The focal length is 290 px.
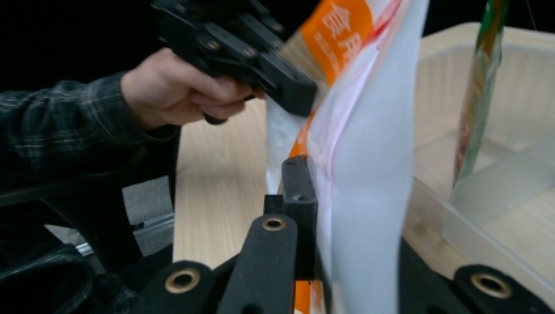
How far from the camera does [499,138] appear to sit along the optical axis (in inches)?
11.13

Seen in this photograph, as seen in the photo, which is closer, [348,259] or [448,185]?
[348,259]

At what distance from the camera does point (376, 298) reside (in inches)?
2.19

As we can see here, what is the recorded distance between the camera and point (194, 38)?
0.597ft

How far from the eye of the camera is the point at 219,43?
7.00 inches

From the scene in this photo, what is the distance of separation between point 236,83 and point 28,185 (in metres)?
0.329

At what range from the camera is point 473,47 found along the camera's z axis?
26.7 centimetres

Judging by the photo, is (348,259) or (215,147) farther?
(215,147)

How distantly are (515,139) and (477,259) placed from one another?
0.501 ft

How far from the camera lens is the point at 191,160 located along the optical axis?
407 millimetres

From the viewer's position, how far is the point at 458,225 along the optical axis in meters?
0.182

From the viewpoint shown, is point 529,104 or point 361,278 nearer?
point 361,278

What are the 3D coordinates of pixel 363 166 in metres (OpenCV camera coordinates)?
(0.020, 0.002, 0.065)

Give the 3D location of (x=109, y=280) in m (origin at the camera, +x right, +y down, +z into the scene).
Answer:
(-0.189, 0.140, 0.318)

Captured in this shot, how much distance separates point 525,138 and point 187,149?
15.95 inches

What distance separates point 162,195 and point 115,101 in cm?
121.1

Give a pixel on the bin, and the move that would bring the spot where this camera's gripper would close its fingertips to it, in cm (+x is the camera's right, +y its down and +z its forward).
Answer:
(498, 190), offset (15.2, 1.8, 9.3)

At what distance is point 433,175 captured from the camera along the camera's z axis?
0.270 m

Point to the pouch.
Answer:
(372, 162)
